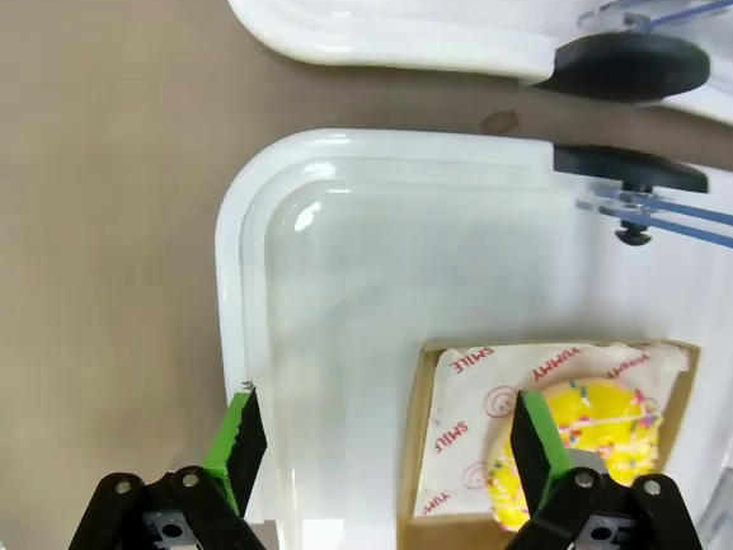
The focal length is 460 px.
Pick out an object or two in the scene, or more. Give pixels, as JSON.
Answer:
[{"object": "yellow donut", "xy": [588, 437]}]

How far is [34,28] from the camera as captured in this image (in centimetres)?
16.4

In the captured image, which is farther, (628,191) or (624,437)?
(624,437)

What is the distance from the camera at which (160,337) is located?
0.681ft

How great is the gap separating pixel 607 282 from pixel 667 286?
1.55 inches

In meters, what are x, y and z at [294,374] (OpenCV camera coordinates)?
(-0.033, 0.045, 0.204)

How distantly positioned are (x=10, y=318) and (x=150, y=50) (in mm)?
163

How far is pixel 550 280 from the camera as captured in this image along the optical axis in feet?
0.651

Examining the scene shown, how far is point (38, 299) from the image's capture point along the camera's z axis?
200mm

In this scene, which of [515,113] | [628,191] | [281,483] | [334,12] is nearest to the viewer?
[628,191]

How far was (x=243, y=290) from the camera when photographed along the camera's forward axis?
0.181 metres

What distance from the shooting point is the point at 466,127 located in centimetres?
18.9

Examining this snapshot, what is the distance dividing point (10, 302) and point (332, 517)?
0.703 feet

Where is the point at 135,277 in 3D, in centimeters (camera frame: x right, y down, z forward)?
(-10.9, 0.1, 20.0)

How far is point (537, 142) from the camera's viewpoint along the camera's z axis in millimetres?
164

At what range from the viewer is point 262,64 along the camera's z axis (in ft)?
0.587

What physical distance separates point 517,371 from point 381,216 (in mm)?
96

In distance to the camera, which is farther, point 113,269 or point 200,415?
point 200,415
